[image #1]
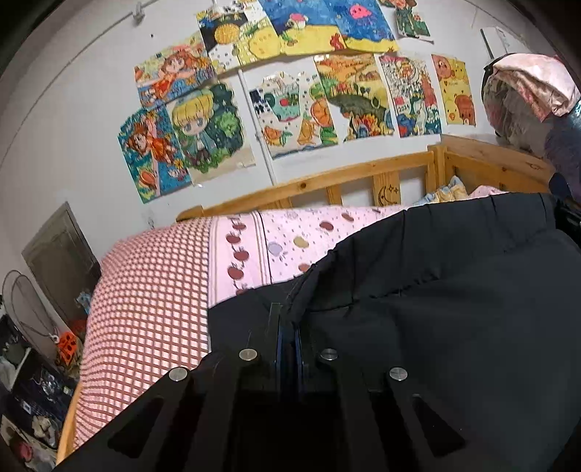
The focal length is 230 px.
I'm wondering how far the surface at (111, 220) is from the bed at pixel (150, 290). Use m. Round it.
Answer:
0.91 m
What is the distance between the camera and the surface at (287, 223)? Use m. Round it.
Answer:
0.32 m
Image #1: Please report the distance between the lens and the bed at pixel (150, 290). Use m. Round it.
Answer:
0.22 m
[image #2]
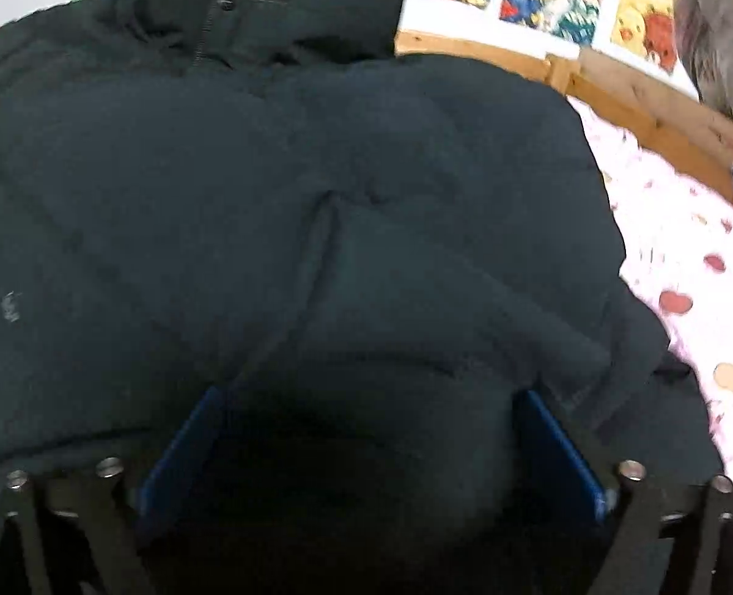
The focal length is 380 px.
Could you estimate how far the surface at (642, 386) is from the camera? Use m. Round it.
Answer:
0.11 m
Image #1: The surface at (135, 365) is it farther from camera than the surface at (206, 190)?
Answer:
no
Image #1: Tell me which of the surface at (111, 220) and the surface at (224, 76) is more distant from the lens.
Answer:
the surface at (111, 220)
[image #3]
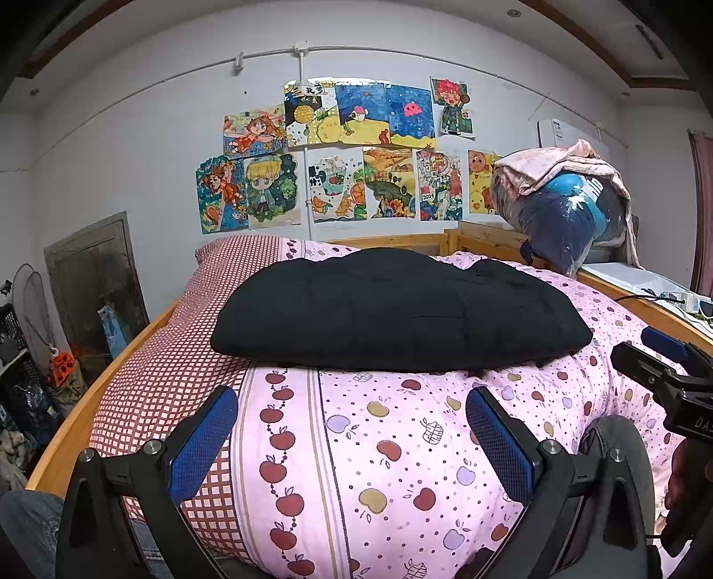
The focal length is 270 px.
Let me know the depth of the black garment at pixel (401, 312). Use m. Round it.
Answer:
0.29 m
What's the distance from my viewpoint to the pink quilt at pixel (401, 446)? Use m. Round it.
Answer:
0.20 m
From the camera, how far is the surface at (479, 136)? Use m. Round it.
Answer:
1.19 m
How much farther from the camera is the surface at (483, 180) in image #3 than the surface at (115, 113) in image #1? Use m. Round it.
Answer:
0.68 m
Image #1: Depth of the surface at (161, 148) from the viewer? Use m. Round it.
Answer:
0.72 m
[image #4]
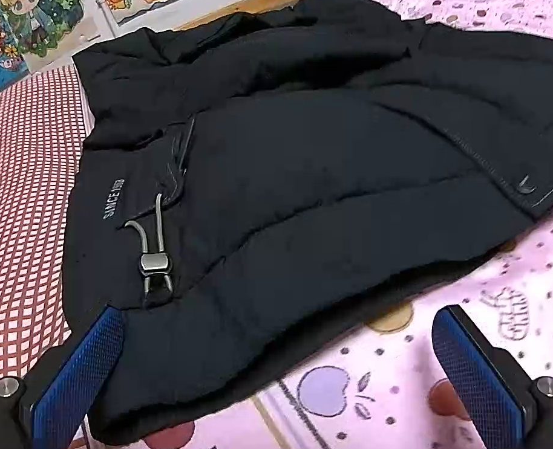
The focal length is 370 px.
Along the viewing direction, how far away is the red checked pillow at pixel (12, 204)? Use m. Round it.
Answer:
0.30 m
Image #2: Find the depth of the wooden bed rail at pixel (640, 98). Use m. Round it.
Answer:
0.46 m
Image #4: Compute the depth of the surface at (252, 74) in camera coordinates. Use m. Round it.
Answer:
0.36 m
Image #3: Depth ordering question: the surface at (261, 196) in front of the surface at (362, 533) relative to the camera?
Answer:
no
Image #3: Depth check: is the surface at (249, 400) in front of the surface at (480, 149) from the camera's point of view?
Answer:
yes
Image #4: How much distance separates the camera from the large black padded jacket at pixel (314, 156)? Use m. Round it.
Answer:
0.16 m
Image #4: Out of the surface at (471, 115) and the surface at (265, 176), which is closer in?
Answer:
the surface at (265, 176)
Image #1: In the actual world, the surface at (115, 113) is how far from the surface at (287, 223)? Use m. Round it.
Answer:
0.92 m
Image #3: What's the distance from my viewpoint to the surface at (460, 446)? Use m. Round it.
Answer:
0.20 m
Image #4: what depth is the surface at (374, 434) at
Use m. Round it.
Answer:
0.11 m
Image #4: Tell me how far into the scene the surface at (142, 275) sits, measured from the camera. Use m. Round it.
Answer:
0.14 m
